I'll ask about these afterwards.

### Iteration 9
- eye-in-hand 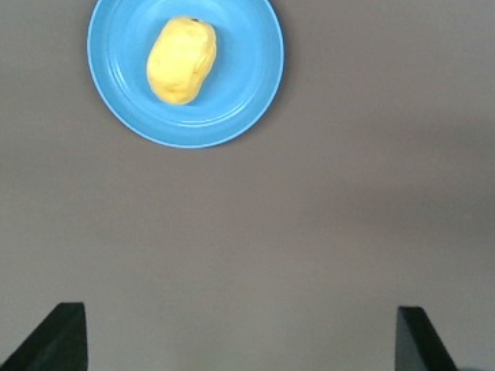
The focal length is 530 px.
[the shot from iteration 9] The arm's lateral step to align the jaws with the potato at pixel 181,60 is 3.2 inches to the left.
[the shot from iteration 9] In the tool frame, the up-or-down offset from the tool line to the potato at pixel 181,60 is 3.2 inches up.

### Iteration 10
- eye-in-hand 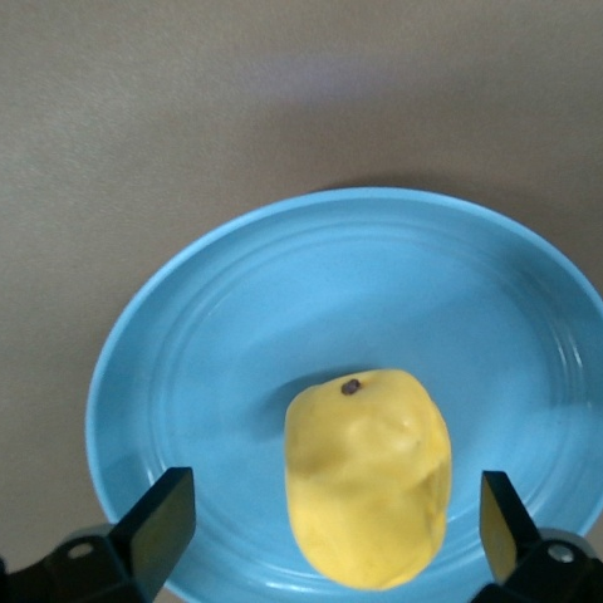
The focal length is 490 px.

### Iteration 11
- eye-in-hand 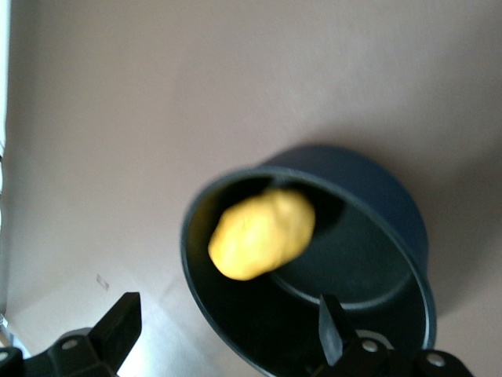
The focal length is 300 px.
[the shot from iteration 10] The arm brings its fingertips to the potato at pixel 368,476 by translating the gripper 0.4 inches to the right, 0.3 inches up and 0.4 inches back.
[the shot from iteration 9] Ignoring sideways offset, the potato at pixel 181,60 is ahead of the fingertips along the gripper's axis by 13.9 inches.
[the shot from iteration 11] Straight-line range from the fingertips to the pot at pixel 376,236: 5.1 inches.
